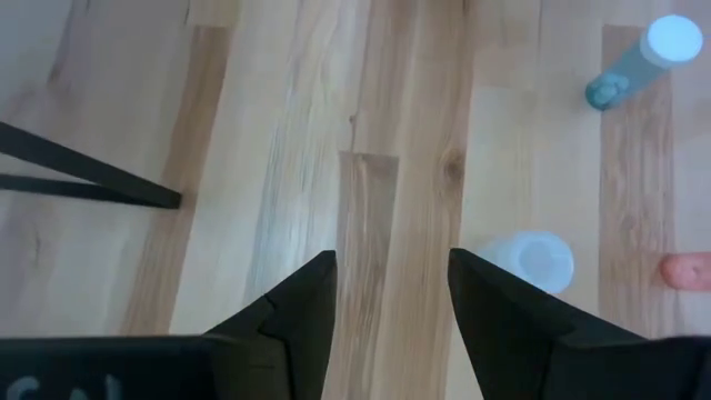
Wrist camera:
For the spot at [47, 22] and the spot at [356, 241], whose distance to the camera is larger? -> the spot at [47, 22]
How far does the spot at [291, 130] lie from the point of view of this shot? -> 249 mm
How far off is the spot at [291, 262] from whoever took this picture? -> 232 mm
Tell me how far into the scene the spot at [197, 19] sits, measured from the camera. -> 268 mm
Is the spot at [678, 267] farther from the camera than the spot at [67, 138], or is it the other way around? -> the spot at [67, 138]
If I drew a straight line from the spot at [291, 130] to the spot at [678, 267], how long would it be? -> 260 mm
